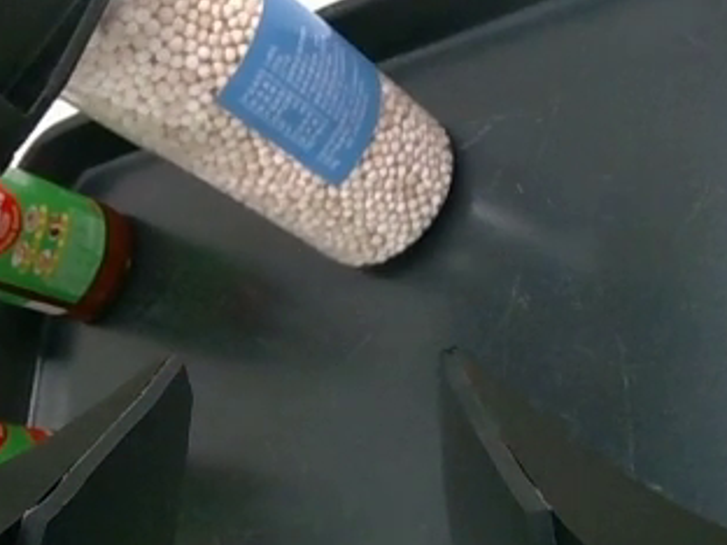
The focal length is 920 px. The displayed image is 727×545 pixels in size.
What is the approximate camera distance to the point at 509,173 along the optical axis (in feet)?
0.95

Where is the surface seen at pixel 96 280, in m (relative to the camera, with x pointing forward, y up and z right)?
(0.381, -0.003, -0.112)

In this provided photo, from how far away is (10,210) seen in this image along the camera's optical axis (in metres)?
0.35

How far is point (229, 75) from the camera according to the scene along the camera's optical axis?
228 mm

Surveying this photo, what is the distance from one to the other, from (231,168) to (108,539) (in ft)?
0.53

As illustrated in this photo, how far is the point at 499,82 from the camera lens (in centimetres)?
30.1

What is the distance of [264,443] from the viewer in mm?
320

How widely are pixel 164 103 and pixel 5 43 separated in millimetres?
57

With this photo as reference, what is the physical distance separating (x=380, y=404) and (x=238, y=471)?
0.210ft

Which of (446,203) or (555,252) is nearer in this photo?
(555,252)

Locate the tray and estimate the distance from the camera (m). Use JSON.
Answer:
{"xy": [618, 299], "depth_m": 0.256}

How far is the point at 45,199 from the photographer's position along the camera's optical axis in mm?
363

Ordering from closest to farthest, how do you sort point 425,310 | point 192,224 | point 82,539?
point 82,539
point 425,310
point 192,224

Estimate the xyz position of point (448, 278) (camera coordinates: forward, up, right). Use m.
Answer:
(0.292, -0.002, 0.027)

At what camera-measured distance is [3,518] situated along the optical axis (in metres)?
0.08

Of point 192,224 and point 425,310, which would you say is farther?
point 192,224

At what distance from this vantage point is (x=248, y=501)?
1.039 ft
